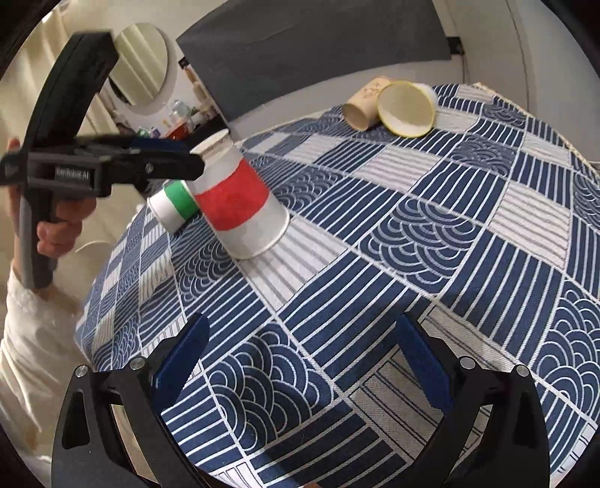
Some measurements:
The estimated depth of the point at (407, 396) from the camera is 9 cm.
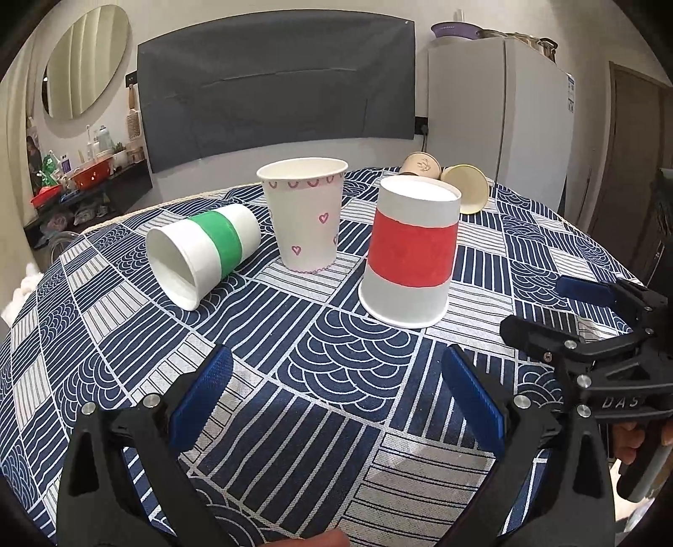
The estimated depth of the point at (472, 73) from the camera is 63 cm.
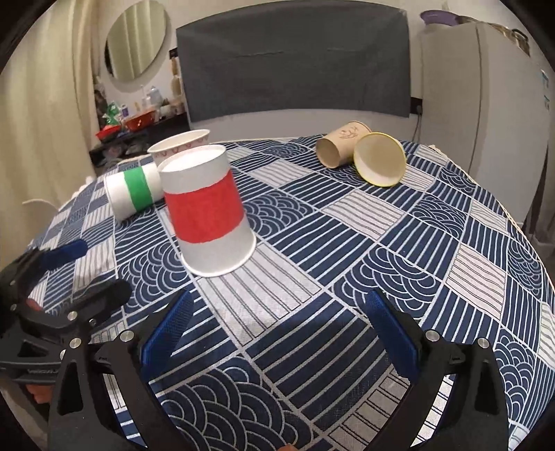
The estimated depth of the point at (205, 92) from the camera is 90 cm.
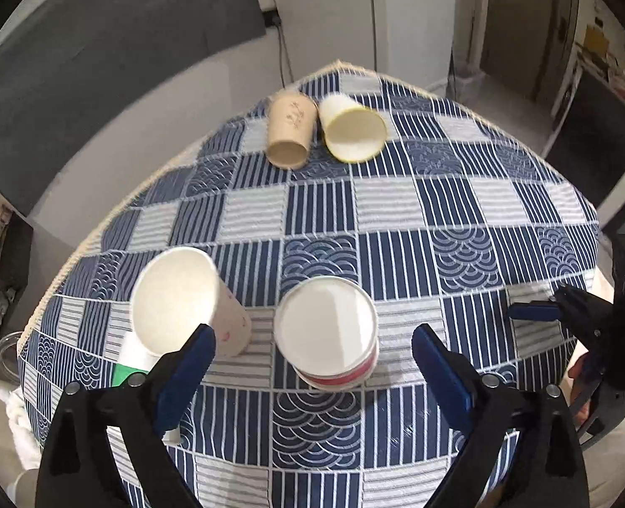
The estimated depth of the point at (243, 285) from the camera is 24 cm.
